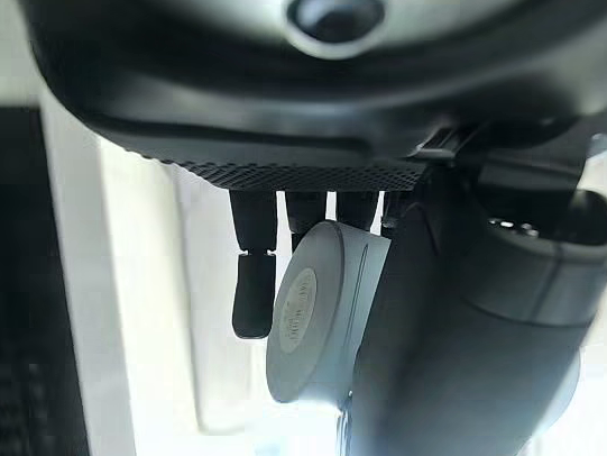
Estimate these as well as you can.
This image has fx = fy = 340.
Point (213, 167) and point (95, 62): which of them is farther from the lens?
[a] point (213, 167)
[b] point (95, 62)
a
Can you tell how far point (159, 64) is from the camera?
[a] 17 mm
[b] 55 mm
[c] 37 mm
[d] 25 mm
b
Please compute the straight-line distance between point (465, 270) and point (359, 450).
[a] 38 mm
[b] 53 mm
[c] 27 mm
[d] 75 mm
b
